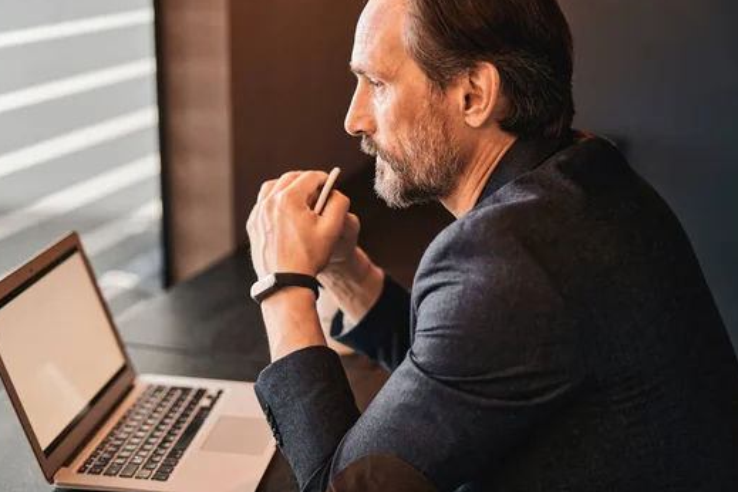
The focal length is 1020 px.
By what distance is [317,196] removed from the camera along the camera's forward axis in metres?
1.26

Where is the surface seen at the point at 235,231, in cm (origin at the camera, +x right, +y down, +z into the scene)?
(-28, -3, 214)

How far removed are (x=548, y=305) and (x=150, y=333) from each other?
35.3 inches

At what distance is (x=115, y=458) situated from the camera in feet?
3.91

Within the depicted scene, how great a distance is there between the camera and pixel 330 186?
124 centimetres

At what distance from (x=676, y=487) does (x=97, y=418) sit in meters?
0.70

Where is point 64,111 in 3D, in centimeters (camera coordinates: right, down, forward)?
(-56, -25, 188)

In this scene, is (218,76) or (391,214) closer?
(218,76)

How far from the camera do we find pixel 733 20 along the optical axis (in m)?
2.43

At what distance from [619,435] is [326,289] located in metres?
0.61

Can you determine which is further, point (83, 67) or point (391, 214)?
point (391, 214)

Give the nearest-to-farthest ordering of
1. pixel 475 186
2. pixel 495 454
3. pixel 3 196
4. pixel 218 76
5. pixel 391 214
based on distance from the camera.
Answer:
pixel 495 454 < pixel 475 186 < pixel 3 196 < pixel 218 76 < pixel 391 214

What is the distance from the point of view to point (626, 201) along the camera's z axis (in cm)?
102

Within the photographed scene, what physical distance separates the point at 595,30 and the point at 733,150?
45 centimetres

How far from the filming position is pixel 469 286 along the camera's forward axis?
928 mm

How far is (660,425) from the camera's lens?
949 millimetres

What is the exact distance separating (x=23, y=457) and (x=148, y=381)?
238 millimetres

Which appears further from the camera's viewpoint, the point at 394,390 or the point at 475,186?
the point at 475,186

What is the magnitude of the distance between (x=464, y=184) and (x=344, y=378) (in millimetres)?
258

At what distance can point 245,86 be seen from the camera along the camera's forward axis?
211 centimetres

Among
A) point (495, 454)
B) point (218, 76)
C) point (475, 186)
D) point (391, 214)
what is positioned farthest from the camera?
point (391, 214)

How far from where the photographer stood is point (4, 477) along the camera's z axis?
1177 millimetres

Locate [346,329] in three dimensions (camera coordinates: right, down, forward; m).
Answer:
(-0.03, 0.12, 1.43)
